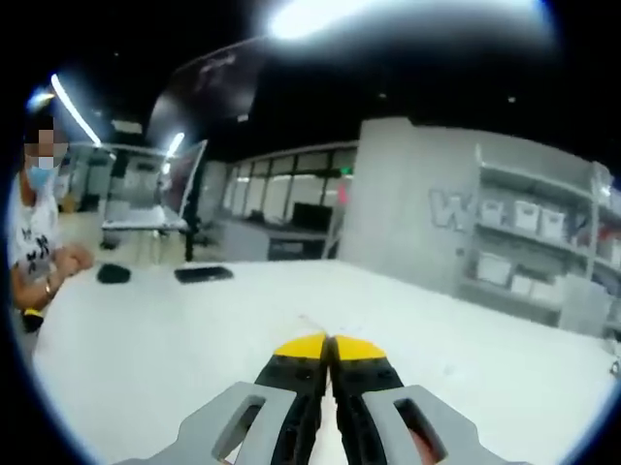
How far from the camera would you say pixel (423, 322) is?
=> 47.7 centimetres
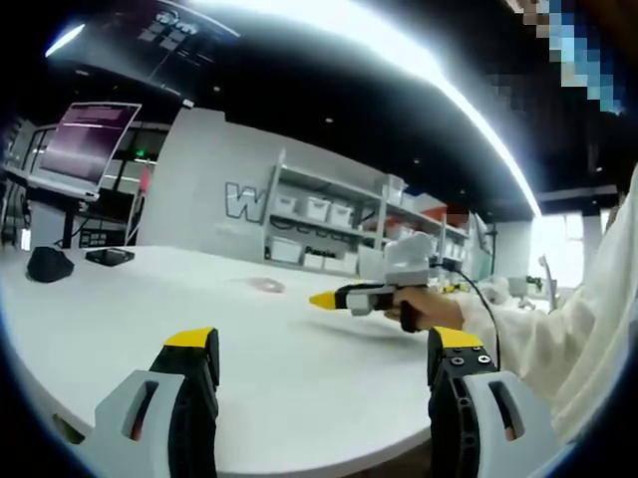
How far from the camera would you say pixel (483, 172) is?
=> 323.3 centimetres
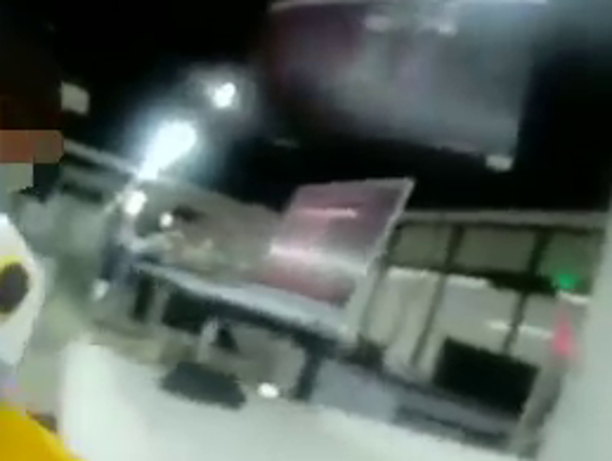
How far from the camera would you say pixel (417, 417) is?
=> 238.2 centimetres
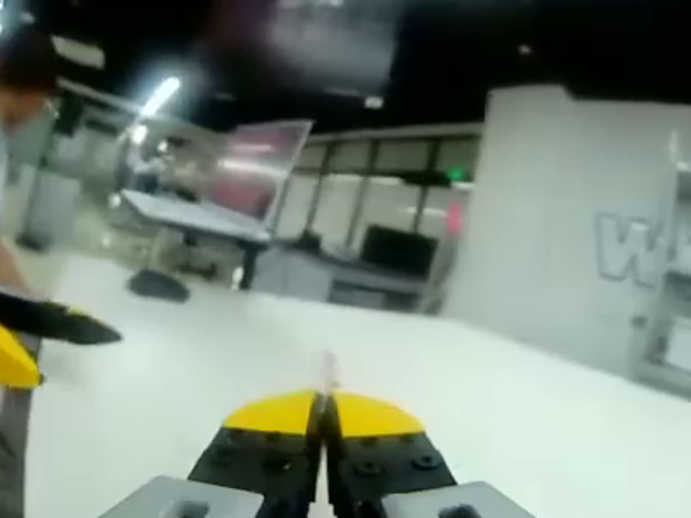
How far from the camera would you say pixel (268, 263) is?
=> 273.7 centimetres
